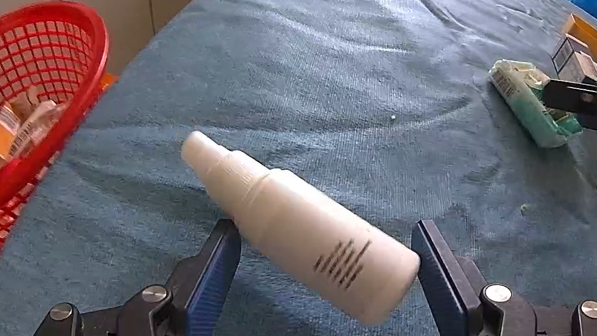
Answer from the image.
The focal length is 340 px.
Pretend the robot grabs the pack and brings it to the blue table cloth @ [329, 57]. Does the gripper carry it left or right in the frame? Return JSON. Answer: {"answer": "left"}
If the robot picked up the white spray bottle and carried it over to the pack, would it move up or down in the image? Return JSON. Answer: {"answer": "up"}
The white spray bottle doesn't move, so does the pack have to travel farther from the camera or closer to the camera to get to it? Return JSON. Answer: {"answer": "closer"}
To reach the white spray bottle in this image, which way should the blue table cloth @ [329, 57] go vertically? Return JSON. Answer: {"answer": "down"}
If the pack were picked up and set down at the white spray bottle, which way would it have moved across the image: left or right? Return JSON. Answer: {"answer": "left"}
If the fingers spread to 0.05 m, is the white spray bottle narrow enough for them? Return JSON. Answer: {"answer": true}
